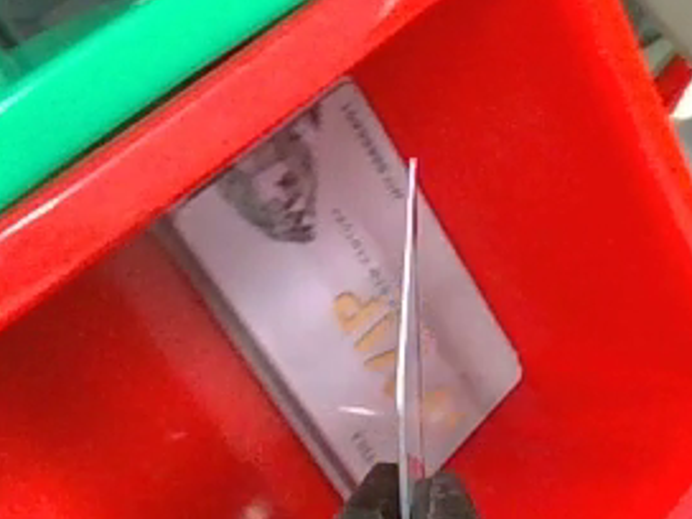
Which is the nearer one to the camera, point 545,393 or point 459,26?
point 459,26

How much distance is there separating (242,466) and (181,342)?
3.0cm

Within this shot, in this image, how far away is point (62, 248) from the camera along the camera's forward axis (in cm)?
12.3

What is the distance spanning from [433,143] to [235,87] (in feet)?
0.300

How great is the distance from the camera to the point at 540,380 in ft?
0.796

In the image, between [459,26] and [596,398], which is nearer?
[459,26]

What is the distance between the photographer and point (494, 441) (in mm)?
234

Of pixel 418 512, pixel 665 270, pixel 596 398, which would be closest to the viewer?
pixel 418 512

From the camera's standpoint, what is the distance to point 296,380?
21.7 centimetres

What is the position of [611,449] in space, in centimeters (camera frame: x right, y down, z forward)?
(5.6, 4.0, 20.6)

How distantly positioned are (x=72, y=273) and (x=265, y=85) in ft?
0.118

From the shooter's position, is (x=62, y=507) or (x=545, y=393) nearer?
(x=62, y=507)

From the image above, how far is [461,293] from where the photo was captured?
24.1 centimetres

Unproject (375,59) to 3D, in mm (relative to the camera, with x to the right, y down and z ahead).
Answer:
(7, -42, 217)

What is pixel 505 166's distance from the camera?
209mm

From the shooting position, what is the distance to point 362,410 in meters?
0.225

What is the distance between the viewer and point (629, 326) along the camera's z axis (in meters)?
0.210

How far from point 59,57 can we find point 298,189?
0.097 m

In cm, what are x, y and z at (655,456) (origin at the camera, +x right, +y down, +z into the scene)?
(6.3, 4.0, 19.6)

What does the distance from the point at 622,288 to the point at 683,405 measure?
28 millimetres

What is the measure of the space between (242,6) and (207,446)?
10.4 cm

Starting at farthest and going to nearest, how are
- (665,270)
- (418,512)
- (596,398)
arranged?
(596,398)
(665,270)
(418,512)

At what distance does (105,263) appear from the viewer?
20.0cm
